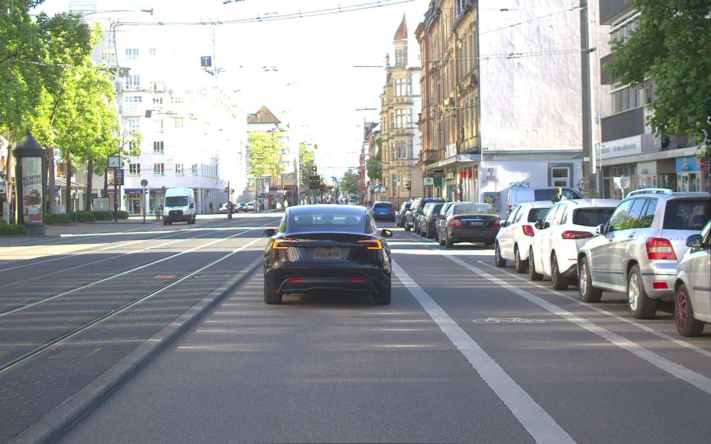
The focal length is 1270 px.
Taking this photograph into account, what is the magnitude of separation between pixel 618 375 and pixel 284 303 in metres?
7.29

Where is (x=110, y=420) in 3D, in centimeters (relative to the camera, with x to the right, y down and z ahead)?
(-173, 144, 906)

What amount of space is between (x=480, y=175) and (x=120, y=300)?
5929cm

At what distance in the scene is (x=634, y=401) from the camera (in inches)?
384

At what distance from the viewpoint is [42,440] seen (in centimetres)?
802

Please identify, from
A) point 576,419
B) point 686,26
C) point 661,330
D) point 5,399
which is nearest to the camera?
point 576,419

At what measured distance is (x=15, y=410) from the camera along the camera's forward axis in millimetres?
9194

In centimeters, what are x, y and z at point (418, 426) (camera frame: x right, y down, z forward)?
(45, 144, 878)

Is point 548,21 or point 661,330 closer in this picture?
point 661,330

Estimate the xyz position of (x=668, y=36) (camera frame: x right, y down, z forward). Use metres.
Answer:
(7.06, -4.04, 28.46)

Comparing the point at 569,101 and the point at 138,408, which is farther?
the point at 569,101

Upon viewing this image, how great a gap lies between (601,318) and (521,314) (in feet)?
3.76

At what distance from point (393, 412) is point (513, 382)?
170 centimetres

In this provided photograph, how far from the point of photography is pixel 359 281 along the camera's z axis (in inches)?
665

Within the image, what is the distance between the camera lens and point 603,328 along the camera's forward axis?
15028 mm

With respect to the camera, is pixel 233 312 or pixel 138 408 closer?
pixel 138 408

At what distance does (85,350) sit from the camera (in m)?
12.7

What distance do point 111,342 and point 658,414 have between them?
20.5 feet

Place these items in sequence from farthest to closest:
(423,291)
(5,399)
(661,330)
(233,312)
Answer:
(423,291), (233,312), (661,330), (5,399)

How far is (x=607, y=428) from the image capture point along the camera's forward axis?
873 cm

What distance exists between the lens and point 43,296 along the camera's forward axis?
1961 centimetres

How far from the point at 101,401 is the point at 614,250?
10.0 m

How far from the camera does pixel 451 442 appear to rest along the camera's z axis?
8.25 m
